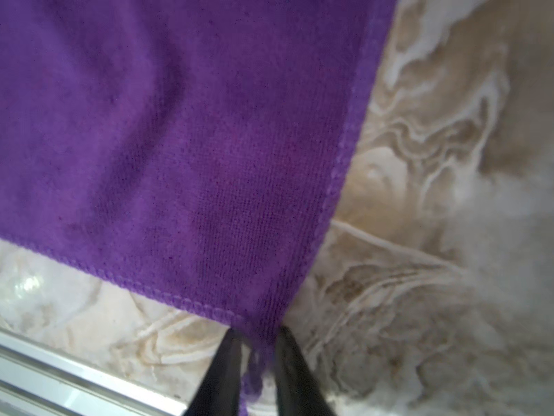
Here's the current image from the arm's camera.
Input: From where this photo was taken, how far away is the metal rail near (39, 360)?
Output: In camera coordinates, the metal rail near (39, 360) has a depth of 0.12 m.
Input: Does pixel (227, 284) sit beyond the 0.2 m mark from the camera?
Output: No
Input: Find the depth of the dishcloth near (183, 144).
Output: The scene depth at the dishcloth near (183, 144) is 0.08 m.
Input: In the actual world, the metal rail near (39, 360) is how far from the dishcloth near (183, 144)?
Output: The straight-line distance between the metal rail near (39, 360) and the dishcloth near (183, 144) is 0.15 m.
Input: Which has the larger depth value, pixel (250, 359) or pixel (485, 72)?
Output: Depth comparison of pixel (250, 359) and pixel (485, 72): the farther is pixel (250, 359).
